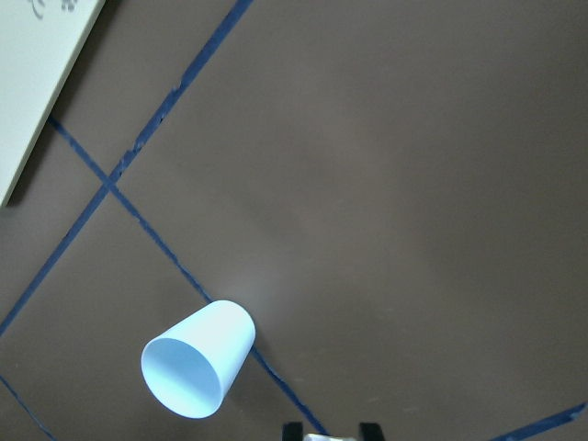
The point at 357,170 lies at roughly 320 mm from the camera.
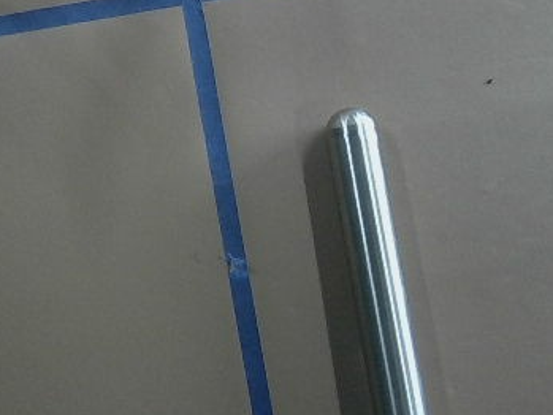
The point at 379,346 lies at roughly 350 mm from the camera.
